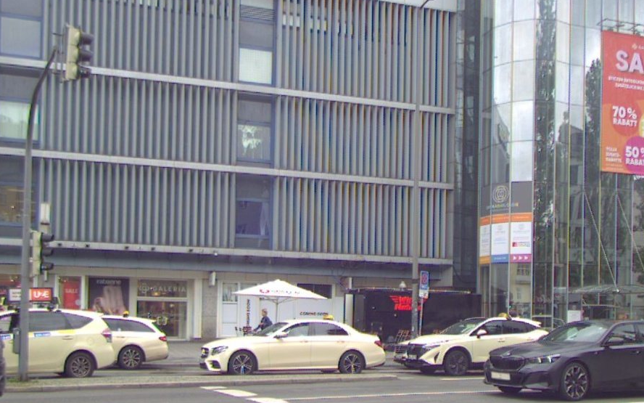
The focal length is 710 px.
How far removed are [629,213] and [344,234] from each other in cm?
1436

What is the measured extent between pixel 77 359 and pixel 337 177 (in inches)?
917

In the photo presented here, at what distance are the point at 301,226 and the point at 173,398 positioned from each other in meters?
25.1

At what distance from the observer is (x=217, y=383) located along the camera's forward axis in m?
14.3

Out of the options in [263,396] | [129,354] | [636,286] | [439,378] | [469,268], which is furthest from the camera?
[469,268]

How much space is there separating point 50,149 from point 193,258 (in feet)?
26.9

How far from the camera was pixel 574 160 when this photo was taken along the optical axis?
35.9m

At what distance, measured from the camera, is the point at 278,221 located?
1440 inches

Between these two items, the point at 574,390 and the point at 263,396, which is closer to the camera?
the point at 263,396

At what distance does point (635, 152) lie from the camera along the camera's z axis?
37100 mm

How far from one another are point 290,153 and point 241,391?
2550cm

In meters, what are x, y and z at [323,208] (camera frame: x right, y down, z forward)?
(0.09, 0.39, 37.46)

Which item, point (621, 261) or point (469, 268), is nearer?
point (621, 261)

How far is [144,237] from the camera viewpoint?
112 feet

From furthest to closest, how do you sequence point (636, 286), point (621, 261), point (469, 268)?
point (469, 268), point (621, 261), point (636, 286)

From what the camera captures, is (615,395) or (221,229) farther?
(221,229)

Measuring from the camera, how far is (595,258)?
3575 centimetres

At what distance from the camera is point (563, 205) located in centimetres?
3535

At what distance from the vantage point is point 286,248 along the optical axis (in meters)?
36.1

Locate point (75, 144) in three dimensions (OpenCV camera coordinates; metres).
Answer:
(-11.71, -2.56, 34.27)

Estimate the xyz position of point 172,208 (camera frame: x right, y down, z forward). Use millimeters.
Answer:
(-7404, 349, 35414)

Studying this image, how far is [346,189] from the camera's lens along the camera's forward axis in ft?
127

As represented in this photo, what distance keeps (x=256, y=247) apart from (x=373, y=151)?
8.49 meters
